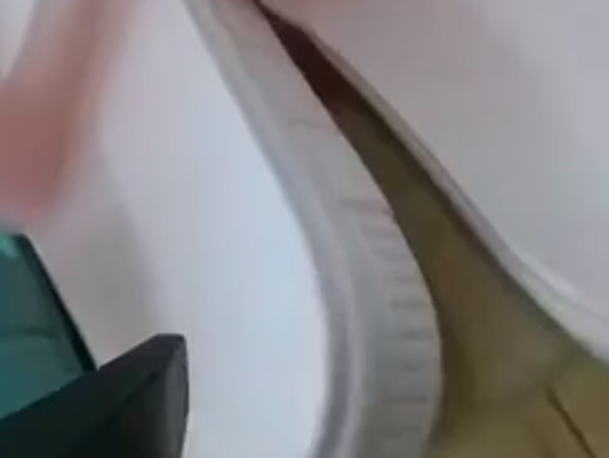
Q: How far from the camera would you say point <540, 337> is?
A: Around 164mm.
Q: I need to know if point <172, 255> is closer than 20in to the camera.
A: yes
